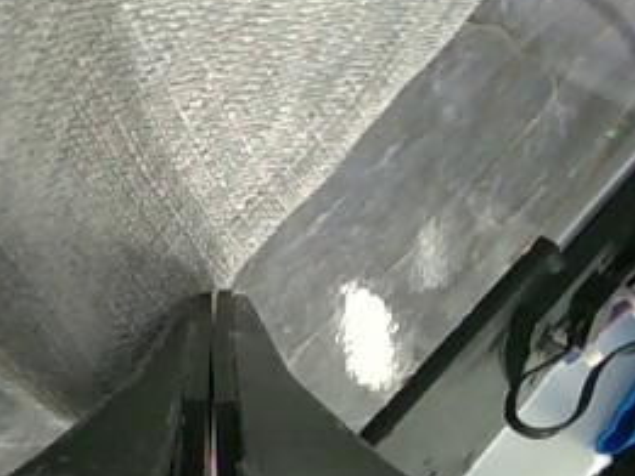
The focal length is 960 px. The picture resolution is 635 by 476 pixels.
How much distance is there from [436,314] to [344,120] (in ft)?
0.42

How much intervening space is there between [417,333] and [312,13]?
0.497ft

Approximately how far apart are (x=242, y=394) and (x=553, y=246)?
0.25 meters

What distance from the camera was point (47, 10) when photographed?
10.0cm

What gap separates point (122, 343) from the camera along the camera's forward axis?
144 millimetres

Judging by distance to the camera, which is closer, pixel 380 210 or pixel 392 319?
pixel 380 210

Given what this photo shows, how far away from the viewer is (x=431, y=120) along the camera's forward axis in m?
0.20

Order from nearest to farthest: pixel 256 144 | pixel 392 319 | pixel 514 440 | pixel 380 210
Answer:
pixel 256 144 → pixel 380 210 → pixel 392 319 → pixel 514 440

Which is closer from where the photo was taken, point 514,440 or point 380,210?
point 380,210

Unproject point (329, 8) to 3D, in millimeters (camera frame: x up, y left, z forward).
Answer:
(34, -2, 141)

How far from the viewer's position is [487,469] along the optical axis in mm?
446

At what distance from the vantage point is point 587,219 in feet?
1.18

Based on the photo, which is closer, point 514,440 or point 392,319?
point 392,319

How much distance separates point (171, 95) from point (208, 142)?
0.043ft

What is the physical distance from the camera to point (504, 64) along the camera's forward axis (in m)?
0.22

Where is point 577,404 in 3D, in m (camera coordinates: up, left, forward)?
(-0.079, -0.123, 0.472)

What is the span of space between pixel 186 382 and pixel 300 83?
2.19 inches

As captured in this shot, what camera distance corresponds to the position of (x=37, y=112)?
107mm

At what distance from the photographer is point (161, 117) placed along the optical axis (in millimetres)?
125

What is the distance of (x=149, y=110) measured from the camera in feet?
0.40

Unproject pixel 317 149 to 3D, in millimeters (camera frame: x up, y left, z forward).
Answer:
(15, 0, 160)

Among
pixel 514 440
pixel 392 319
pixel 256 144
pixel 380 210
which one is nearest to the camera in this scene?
pixel 256 144

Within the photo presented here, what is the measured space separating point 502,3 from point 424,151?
3.5 centimetres
